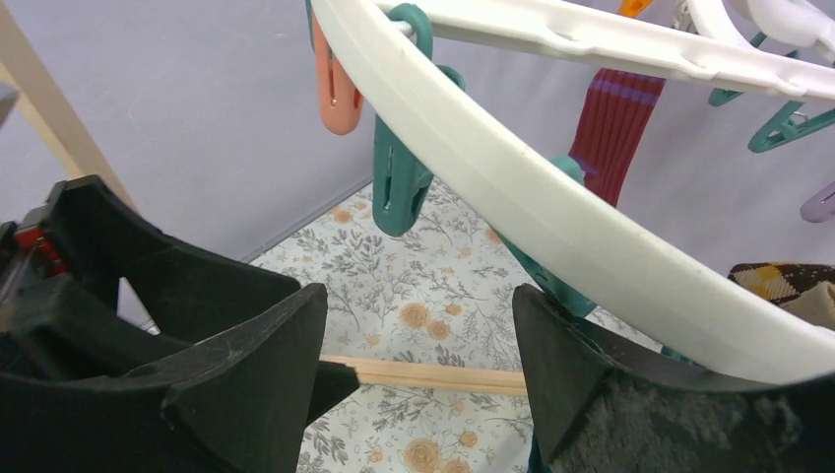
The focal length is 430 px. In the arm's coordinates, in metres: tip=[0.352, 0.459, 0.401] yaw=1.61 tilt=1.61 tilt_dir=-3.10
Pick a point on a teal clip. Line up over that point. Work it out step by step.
Teal clip: at (394, 177)
Spot straight below the gripper: (419, 293)
Gap right in the picture ≈ -0.007 m
Gap up in the picture ≈ 0.002 m
Picture right, in the arm's axes = (cos(yaw), sin(yaw)) = (cos(1.61), sin(1.61)) = (-0.039, 0.999)
Picture up, in the arm's axes = (-sin(yaw), cos(yaw)) = (-0.999, -0.039)
Move = gap right · picture right + gap up · picture up = -0.007 · (-0.039, 0.999) + 0.002 · (-0.999, -0.039) = (-0.002, -0.007) m
New position = tip + move = (0.352, 0.459) + (-0.002, -0.007) = (0.350, 0.452) m
Distance to move = √((-0.002)² + (-0.007)²) = 0.007 m
Already lined up (within 0.02 m)? 0.007 < 0.02, so yes
